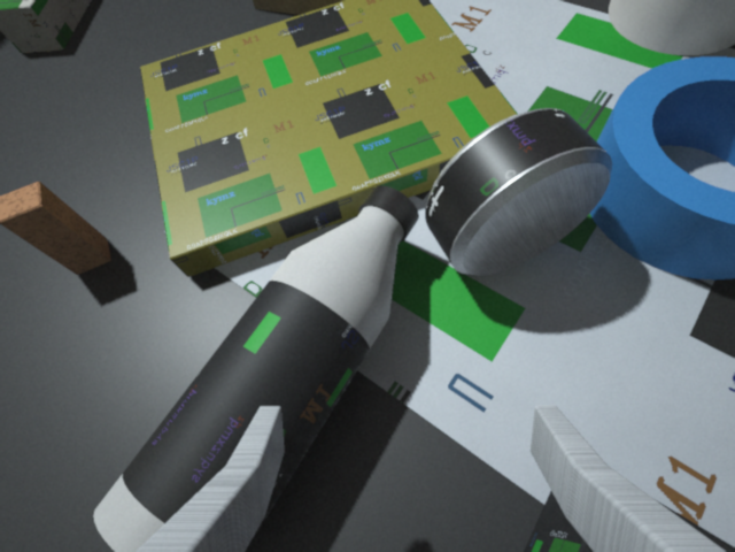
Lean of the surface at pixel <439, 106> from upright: 90 deg
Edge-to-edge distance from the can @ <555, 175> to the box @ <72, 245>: 20 centimeters
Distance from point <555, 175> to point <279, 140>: 17 centimeters
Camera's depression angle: 62 deg
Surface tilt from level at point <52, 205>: 90 deg
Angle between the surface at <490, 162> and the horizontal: 28 deg
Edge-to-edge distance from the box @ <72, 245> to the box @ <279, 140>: 5 centimeters
